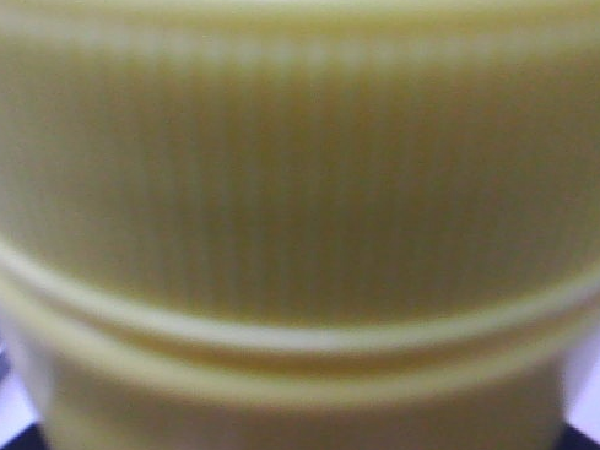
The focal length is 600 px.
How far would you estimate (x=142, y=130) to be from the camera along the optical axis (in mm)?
70

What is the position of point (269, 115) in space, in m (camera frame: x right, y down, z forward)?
(-0.003, -0.012, 0.066)

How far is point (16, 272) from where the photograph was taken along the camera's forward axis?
0.111m

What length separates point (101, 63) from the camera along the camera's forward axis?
0.234 ft

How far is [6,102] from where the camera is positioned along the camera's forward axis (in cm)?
8.4

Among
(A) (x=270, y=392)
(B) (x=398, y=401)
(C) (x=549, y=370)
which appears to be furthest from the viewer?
(C) (x=549, y=370)

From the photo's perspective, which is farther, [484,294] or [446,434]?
[484,294]

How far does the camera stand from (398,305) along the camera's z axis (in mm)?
83

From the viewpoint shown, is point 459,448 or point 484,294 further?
point 484,294

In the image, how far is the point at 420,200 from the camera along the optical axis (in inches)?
2.53

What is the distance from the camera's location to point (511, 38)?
67 mm

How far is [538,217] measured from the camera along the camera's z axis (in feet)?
0.280

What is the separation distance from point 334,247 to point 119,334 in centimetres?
3.1

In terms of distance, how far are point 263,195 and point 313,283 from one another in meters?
0.014

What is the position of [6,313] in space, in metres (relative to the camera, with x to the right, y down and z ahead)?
(-0.056, 0.017, 0.114)

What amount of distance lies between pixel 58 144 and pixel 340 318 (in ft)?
0.146

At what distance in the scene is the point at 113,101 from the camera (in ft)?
0.236

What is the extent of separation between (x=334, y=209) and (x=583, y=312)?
7.5cm

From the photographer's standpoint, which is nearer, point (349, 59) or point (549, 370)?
point (349, 59)

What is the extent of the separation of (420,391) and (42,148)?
62 millimetres

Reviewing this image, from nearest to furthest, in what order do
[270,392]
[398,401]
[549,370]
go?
[270,392] < [398,401] < [549,370]

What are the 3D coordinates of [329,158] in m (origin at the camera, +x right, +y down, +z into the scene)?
(0.003, -0.007, 0.066)

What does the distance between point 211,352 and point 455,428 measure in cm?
3.5
